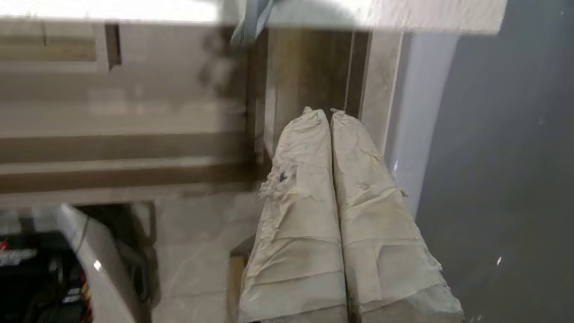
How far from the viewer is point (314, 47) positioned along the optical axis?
73.2 centimetres

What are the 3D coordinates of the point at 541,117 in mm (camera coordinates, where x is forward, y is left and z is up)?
(1024, -625, 107)

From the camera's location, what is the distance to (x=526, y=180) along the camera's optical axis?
43.39 inches

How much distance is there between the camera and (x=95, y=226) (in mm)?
983

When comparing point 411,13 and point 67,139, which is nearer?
point 411,13

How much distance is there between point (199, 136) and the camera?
2.861 feet

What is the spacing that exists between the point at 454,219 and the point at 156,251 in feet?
2.900

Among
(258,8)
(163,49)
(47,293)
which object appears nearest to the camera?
(258,8)

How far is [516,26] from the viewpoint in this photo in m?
0.892

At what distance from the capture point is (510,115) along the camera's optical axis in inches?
39.49

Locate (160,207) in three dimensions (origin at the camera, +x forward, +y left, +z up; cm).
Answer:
(124.1, 36.9, -13.4)

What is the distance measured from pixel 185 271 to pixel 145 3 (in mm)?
1260

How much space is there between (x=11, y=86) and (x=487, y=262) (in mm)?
1184

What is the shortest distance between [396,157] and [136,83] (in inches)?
19.61

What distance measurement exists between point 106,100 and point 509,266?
1099mm

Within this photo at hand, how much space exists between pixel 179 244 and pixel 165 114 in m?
0.620

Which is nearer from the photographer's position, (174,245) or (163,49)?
(163,49)

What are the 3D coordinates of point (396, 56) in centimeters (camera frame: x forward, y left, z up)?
(56.6, -14.8, 14.2)

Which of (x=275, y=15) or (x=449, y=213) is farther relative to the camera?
(x=449, y=213)

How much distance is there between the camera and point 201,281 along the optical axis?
143.2cm

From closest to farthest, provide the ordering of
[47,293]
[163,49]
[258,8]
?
1. [258,8]
2. [163,49]
3. [47,293]

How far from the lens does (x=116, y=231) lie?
104.9 cm

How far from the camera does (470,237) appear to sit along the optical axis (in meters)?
1.137
